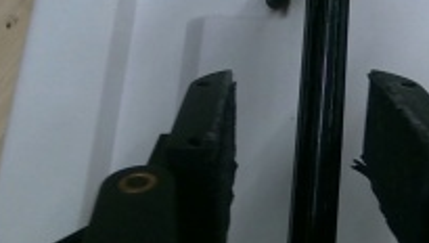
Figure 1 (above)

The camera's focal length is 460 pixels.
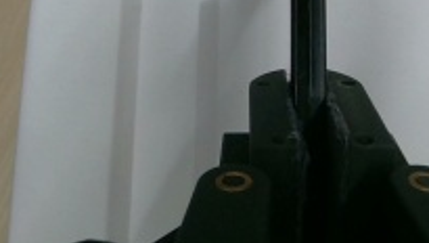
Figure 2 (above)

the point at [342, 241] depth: 3.2 inches
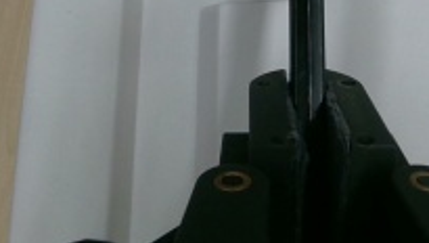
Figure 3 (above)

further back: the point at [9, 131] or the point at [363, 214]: the point at [9, 131]
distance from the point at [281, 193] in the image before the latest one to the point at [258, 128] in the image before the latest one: 0.5 inches
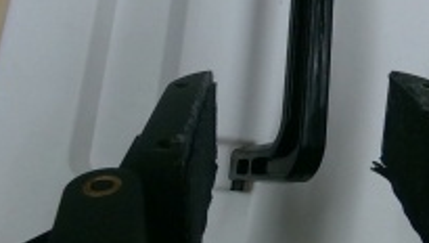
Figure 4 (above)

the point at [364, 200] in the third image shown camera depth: 3.1 inches
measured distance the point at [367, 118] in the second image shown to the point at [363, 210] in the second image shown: 0.7 inches
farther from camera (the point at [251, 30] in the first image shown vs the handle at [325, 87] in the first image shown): the point at [251, 30] in the first image shown
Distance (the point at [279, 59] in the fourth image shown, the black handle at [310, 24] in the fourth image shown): 1.5 inches
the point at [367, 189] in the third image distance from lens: 3.0 inches
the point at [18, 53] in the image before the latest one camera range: 13.3 inches
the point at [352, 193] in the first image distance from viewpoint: 5.3 inches
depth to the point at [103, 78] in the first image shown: 6.1 inches
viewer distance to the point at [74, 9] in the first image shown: 6.4 inches
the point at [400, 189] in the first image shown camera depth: 3.2 inches
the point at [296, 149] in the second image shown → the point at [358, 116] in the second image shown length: 0.7 inches
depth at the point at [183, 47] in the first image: 6.1 inches
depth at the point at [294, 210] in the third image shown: 3.2 inches
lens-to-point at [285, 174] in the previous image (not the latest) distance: 3.1 inches
